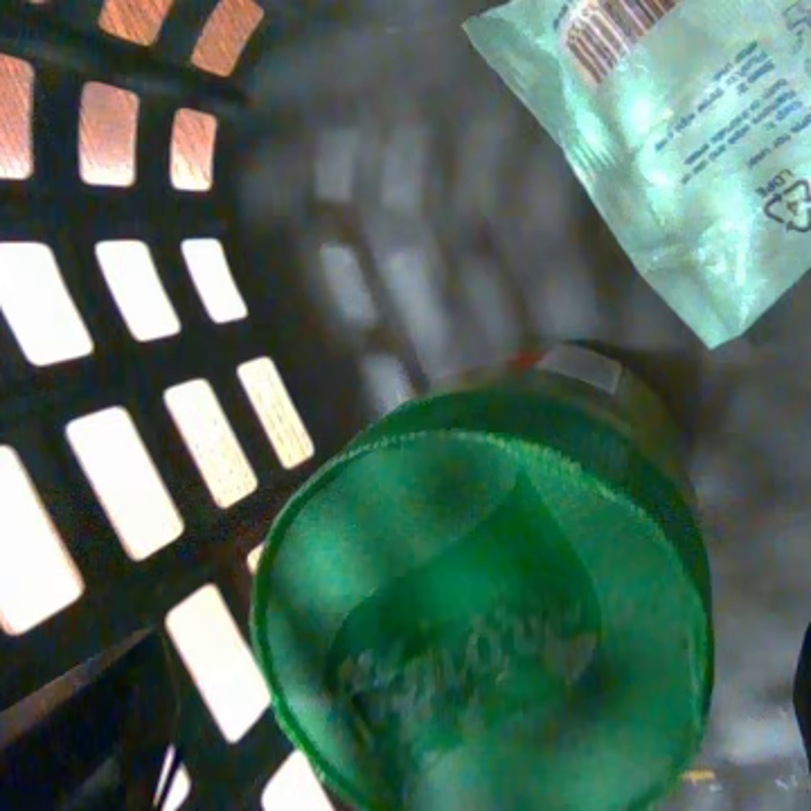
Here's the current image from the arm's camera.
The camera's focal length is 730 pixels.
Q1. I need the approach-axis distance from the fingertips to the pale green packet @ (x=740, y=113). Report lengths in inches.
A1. 2.6 in

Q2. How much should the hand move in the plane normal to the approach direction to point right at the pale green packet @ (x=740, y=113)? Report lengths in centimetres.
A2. Right by 4.4 cm and up by 6.2 cm

